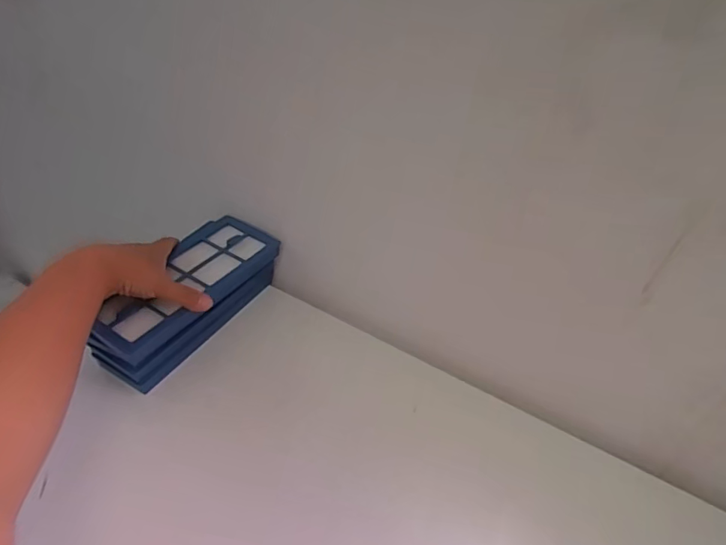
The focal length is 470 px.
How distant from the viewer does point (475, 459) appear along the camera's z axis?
45.9 centimetres

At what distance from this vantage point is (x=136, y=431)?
18.20 inches

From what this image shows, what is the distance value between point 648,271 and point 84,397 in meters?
0.492

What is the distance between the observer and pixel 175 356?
492 mm

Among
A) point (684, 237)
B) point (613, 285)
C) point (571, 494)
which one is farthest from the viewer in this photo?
point (571, 494)

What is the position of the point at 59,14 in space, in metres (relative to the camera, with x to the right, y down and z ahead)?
(-0.449, -0.383, 0.700)

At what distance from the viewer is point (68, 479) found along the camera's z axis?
1.360 ft

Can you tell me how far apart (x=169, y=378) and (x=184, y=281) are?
0.336 ft

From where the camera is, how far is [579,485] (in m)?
0.432

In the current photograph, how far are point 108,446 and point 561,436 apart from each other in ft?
1.403

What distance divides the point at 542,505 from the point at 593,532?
45 mm

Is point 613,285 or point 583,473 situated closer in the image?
point 613,285

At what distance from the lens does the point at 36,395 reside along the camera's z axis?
0.300 meters

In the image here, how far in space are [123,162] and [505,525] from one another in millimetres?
922

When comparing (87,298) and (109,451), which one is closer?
(87,298)

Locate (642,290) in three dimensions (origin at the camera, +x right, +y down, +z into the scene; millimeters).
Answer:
(222, 14, 377)

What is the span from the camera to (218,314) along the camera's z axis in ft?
1.728

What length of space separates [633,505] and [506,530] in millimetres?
116

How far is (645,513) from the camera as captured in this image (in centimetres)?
42.3

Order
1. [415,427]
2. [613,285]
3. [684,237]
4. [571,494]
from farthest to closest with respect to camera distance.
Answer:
[415,427], [571,494], [613,285], [684,237]

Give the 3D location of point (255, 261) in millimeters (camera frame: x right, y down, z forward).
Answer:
(-124, -13, 543)

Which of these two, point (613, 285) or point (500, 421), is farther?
point (500, 421)

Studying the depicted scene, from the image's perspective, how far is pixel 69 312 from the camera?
1.130 ft
